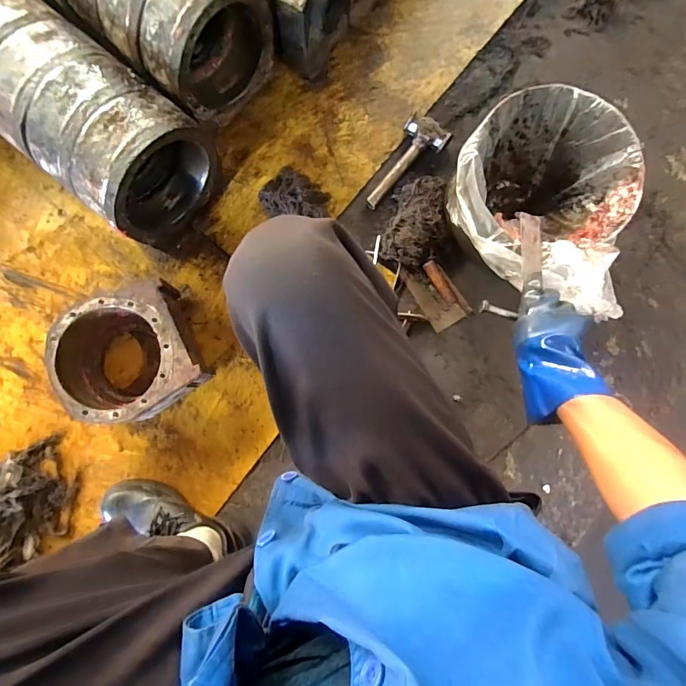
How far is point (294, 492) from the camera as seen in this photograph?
0.474m

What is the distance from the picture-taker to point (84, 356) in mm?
747

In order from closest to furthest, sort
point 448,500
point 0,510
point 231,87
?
point 448,500 < point 0,510 < point 231,87

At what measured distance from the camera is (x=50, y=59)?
599mm

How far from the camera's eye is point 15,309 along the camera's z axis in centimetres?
77.4

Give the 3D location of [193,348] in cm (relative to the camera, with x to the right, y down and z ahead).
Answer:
(-27.1, 1.0, 74.1)

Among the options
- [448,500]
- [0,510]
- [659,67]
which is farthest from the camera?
[659,67]

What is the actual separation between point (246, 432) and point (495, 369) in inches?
19.89

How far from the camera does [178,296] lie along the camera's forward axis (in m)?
0.795

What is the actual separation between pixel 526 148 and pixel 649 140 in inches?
13.54

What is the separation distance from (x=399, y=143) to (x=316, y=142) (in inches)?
6.69

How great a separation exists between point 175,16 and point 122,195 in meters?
0.282

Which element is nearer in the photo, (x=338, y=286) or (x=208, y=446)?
(x=338, y=286)

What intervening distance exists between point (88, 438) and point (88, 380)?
110mm

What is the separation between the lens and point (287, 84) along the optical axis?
843 mm

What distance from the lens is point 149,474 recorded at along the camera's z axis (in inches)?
29.94

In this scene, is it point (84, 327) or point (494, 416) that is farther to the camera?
point (494, 416)

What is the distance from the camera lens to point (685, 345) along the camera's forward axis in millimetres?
835

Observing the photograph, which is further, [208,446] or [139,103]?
[208,446]

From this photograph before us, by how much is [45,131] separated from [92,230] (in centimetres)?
22.8

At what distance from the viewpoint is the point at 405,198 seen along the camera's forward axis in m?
0.815

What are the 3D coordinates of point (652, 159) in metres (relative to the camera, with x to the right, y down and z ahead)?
(0.647, -0.383, 0.856)

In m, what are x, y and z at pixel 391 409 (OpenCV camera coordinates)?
(0.042, 0.057, 0.352)
